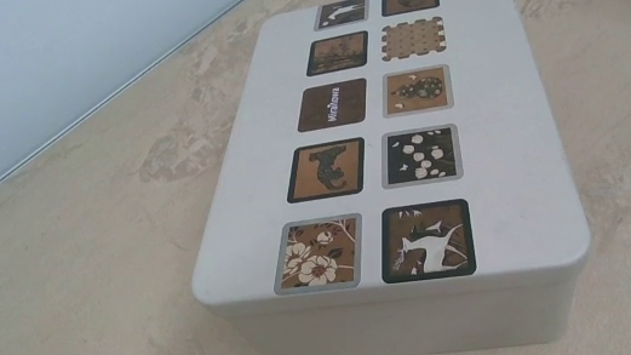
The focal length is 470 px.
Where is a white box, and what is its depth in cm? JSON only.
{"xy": [491, 273], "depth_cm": 19.1}
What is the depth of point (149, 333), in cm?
31.3
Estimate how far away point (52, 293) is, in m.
0.35
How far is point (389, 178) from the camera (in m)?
0.23
